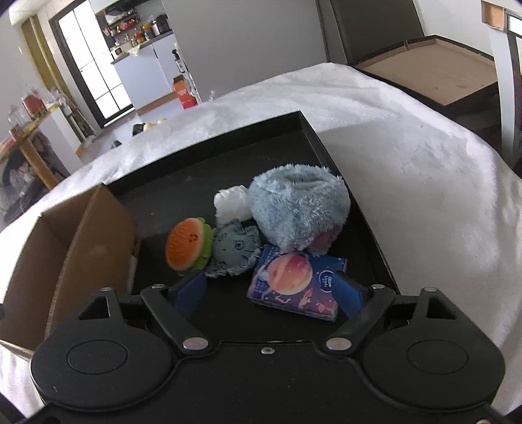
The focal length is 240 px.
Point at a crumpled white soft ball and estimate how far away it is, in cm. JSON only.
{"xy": [230, 204], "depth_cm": 23.4}
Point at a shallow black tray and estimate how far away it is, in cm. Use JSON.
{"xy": [294, 146], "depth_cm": 31.0}
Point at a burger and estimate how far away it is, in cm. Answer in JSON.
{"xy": [187, 244], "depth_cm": 20.6}
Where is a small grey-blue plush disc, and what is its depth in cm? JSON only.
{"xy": [235, 249], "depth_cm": 20.3}
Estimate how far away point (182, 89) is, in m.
1.695
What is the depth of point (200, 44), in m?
1.072
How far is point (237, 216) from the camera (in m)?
0.232
